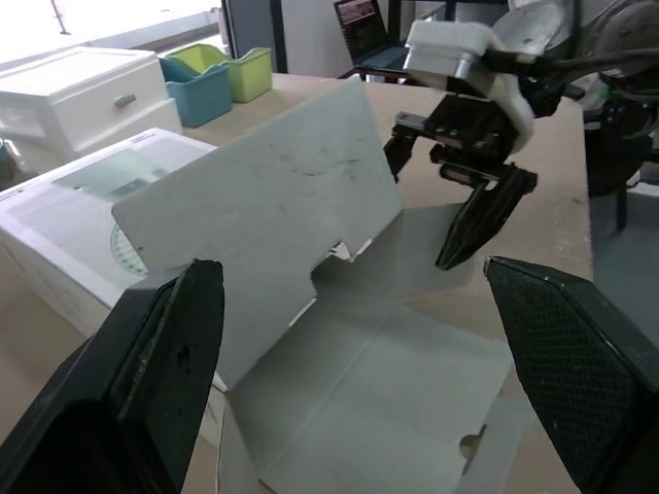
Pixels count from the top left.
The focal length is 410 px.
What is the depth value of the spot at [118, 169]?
30.2 cm
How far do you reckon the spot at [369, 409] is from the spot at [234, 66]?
55.3 cm
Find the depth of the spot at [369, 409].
22.5 cm
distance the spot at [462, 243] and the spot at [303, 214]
10.3 cm
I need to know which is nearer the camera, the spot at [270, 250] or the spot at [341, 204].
The spot at [270, 250]
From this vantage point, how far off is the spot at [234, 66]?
60.8 cm
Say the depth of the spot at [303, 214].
19.1 cm
